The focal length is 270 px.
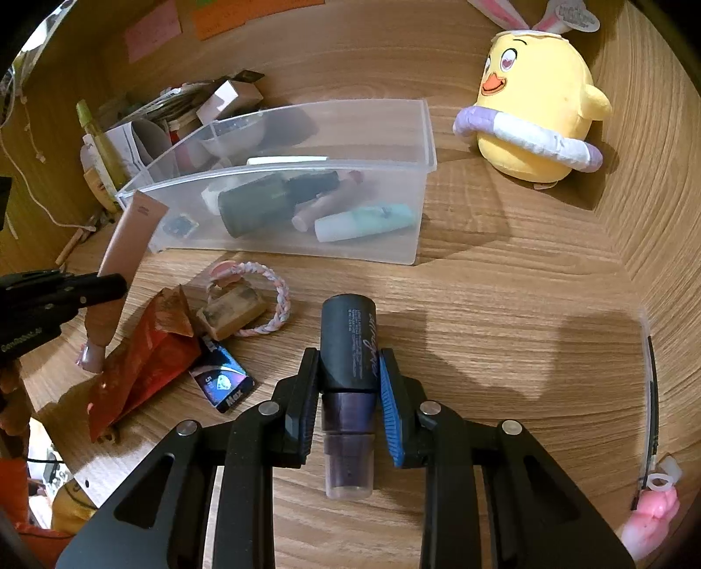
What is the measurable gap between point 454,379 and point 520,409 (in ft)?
0.13

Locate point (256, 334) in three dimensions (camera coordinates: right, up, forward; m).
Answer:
(-0.052, -0.026, 0.151)

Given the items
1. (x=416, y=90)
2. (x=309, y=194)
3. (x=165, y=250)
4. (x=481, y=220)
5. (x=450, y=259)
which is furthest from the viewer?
(x=416, y=90)

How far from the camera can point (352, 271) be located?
178 millimetres

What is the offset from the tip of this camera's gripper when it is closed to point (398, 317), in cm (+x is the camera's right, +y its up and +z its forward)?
(2.9, 2.1, 2.3)

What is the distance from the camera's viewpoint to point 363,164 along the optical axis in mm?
121

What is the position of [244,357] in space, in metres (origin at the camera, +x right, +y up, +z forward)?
(-0.058, -0.039, 0.147)

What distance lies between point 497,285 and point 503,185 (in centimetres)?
14.3

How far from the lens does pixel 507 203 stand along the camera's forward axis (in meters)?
0.21

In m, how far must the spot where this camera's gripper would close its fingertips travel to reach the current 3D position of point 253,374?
0.05

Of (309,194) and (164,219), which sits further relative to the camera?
(164,219)

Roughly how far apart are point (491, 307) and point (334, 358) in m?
0.10

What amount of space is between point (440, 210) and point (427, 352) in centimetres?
12.9

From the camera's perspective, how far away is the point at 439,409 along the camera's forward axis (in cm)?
7.4

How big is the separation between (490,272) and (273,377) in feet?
0.49

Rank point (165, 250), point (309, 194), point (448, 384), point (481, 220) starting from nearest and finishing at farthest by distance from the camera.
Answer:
1. point (448, 384)
2. point (309, 194)
3. point (481, 220)
4. point (165, 250)

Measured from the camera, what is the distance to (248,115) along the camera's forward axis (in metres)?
0.25

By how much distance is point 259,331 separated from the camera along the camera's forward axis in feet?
0.49

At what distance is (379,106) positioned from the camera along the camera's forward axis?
22.0 centimetres

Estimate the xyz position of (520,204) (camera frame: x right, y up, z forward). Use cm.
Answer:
(16.5, 8.1, 20.7)

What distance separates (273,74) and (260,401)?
413mm

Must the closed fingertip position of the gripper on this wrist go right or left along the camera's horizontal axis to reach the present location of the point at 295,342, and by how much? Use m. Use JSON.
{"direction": "left", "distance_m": 0.029}

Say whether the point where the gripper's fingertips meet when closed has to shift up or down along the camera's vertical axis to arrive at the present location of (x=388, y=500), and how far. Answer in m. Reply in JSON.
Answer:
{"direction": "down", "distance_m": 0.056}

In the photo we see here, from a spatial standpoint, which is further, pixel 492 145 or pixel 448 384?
pixel 492 145

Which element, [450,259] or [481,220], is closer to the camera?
[450,259]

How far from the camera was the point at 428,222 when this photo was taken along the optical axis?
0.661ft

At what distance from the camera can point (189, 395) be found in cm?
13.3
